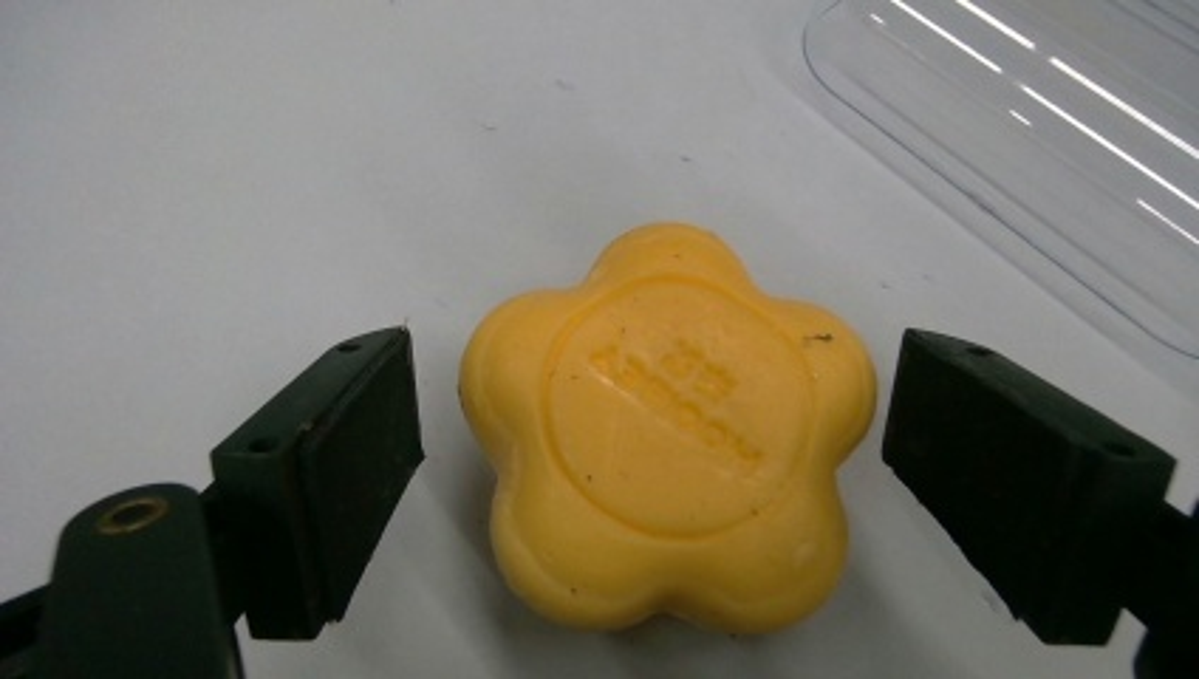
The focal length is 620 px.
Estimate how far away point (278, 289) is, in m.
0.127
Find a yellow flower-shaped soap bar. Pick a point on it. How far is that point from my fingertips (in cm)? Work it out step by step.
Where the fingertips would meet: at (646, 386), depth ~ 11.2 cm
Yellow flower-shaped soap bar: at (668, 389), depth ~ 8.5 cm
Ahead = object depth - fingertip depth = 8.5 - 11.2 = -2.7 cm
Right of the fingertips ~ 0.1 cm
Down from the fingertips ~ -0.2 cm
Total distance = sqrt(ahead**2 + right**2 + down**2) = sqrt((-2.7)**2 + 0.1**2 + (-0.2)**2) = 2.7 cm
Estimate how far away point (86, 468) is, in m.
0.112
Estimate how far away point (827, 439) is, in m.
0.086
